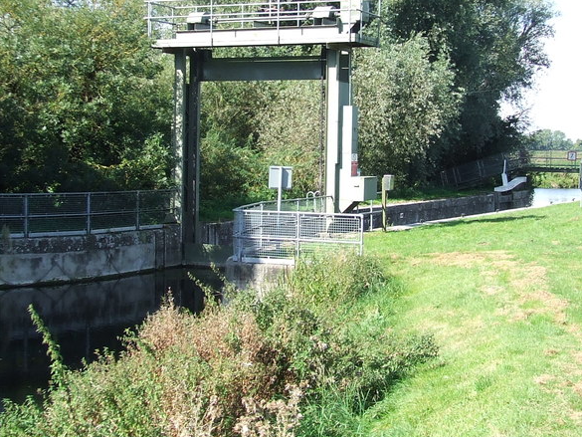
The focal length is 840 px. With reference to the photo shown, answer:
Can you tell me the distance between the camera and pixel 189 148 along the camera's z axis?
86.6 ft

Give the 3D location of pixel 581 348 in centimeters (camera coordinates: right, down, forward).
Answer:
(356, 160, 1026)

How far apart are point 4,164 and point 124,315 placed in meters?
8.61

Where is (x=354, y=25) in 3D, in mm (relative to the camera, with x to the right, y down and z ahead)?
(1669, -5059, 21841)

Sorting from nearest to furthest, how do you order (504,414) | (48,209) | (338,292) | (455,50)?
(504,414) → (338,292) → (48,209) → (455,50)

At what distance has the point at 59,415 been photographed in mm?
7471

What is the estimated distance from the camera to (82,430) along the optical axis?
24.5 ft

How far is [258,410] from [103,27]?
24.4 metres

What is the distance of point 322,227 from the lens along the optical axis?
766 inches

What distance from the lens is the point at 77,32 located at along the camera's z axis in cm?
2938

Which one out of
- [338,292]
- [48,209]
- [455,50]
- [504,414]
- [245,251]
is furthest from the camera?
[455,50]

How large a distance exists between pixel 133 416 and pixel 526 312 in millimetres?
6720

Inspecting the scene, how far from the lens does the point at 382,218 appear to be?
1052 inches

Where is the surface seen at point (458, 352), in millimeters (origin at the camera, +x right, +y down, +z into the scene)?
(2241, 1799, 11232)

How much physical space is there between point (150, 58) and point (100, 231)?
882 centimetres

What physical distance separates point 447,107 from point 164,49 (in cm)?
1551

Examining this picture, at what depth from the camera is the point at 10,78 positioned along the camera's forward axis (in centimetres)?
2836

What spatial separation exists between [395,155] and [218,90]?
331 inches

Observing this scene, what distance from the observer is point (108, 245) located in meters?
25.9

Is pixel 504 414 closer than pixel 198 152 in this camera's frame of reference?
Yes

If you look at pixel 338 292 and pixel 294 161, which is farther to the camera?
pixel 294 161

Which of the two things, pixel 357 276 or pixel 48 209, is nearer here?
pixel 357 276

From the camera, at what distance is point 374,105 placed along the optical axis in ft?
113
